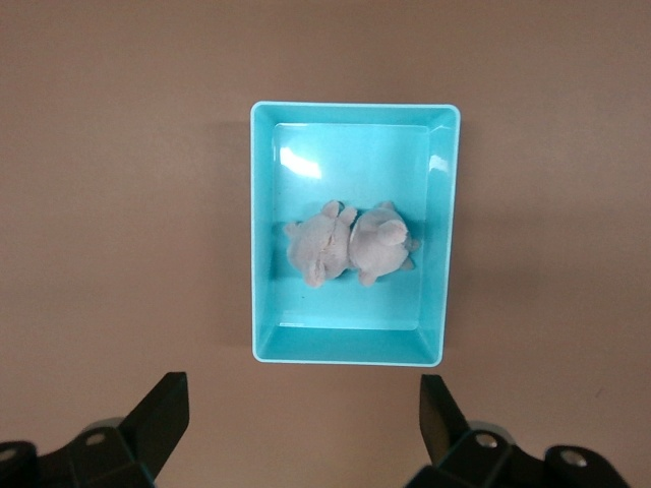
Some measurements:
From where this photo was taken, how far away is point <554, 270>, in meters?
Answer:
Estimated at 0.579 m.
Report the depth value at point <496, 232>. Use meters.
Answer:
Roughly 0.572 m.
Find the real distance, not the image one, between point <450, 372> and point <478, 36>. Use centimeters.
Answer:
That's roughly 48.6 cm.
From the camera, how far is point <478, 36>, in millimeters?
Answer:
Approximately 528 mm.
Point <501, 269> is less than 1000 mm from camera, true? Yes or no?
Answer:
Yes.
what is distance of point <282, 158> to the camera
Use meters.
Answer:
It's about 0.559 m away.
